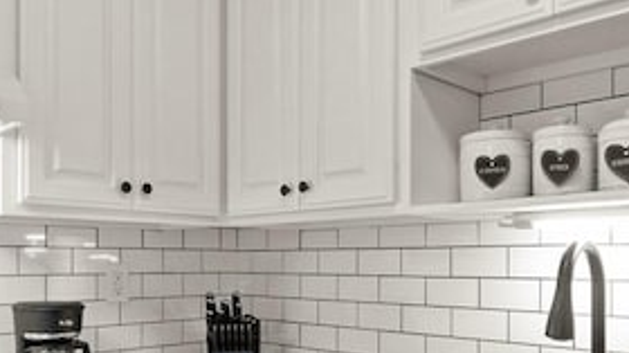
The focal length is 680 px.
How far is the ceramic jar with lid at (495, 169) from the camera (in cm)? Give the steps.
Edges: (495, 128), (495, 200)
Physical size ≈ 16.2 cm
Size in pixels = 200 − 128 = 72 px
Distance from the camera = focal length × physical size ÷ size in pixels = 680 × 16.2 ÷ 72 = 153.0 cm
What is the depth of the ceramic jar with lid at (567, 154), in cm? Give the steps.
Edges: (563, 123), (563, 194)
Physical size ≈ 15.0 cm
Size in pixels = 194 − 123 = 71 px
Distance from the camera = focal length × physical size ÷ size in pixels = 680 × 15.0 ÷ 71 = 143.7 cm
